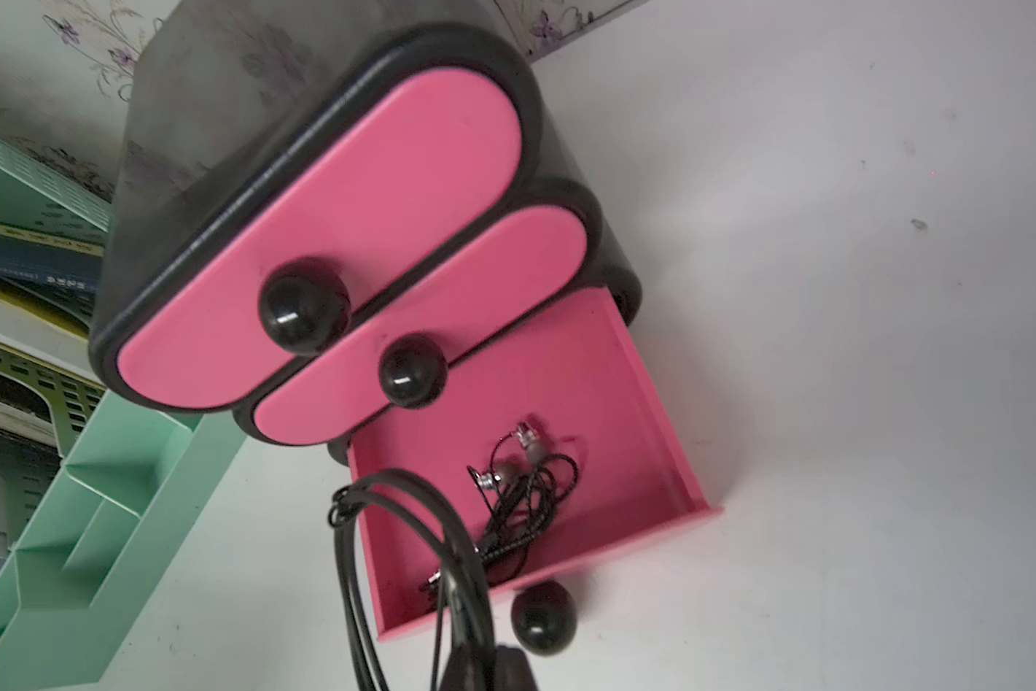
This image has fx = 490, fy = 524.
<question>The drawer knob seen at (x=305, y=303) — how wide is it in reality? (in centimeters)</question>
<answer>2.9 cm</answer>
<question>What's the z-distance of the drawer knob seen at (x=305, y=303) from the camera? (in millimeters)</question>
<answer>159 mm</answer>
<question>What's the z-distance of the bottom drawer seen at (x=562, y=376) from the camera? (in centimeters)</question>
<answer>27.1 cm</answer>
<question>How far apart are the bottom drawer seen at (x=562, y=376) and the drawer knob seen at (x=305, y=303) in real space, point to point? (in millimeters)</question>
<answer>153 mm</answer>
